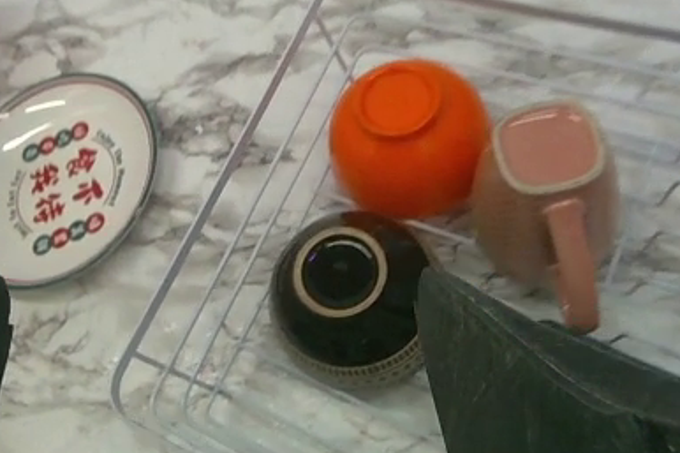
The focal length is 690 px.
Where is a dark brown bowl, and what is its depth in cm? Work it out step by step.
Pixel: (346, 277)
Opposite edges: (338, 387), (360, 212)
Apparent size = sqrt((360 - 338)**2 + (387 - 212)**2) = 176 px
Physical size ~ 10.3 cm
Depth = focal length * physical size / apparent size = 690 * 10.3 / 176 = 40.4 cm
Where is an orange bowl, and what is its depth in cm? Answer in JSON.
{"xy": [407, 133], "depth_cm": 41.4}
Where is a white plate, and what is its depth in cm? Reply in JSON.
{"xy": [51, 184], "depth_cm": 59.8}
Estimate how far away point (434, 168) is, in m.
0.420
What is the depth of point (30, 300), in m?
0.557
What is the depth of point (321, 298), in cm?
38.6
